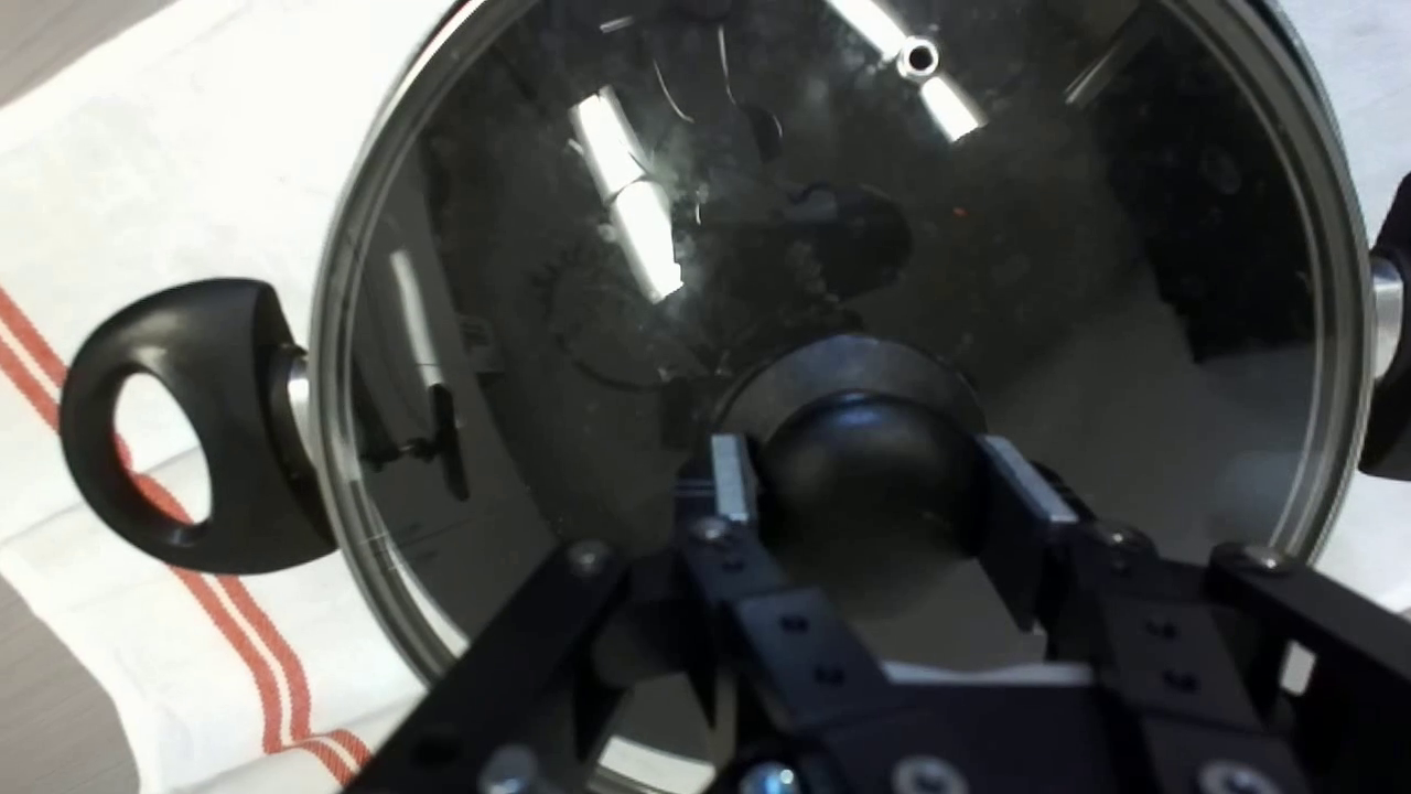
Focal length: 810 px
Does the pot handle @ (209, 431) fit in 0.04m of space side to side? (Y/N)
N

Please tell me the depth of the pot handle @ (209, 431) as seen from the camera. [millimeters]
roughly 212mm

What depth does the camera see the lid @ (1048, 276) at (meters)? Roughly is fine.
roughly 0.19m

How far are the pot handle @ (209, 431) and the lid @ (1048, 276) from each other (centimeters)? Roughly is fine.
roughly 22cm

